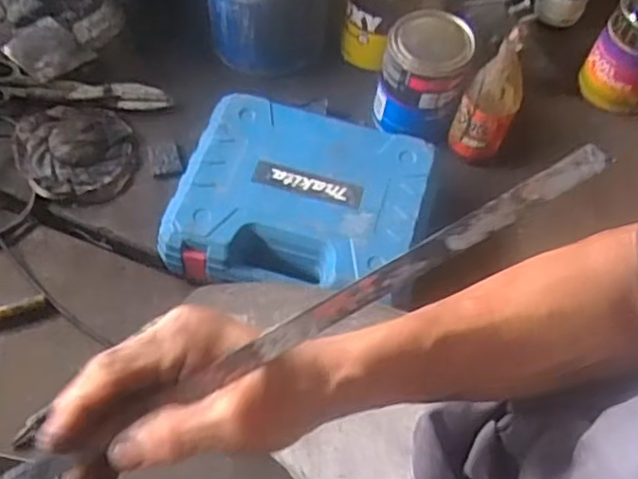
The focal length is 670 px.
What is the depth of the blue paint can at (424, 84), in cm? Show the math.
Opposite edges: (440, 10), (410, 136)
Real span ≈ 16.2 cm
Span in the image = sqrt((440 - 410)^2 + (136 - 10)^2) = 130 px
Depth = focal length * real span / span in the image = 670 * 16.2 / 130 = 83.5 cm
